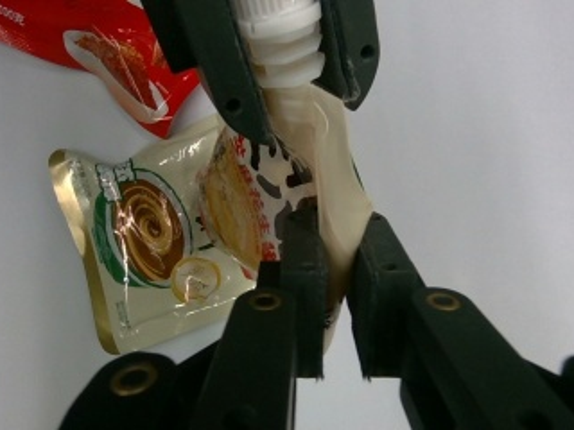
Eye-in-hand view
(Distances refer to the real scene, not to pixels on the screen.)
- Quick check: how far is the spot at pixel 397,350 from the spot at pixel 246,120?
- 5.3 cm.
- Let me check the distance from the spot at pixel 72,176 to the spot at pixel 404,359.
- 21.9 cm.
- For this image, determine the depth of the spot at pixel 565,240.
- 29.5 cm.
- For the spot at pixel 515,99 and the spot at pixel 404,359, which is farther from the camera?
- The spot at pixel 515,99.
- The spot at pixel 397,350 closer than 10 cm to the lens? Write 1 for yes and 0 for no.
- 1
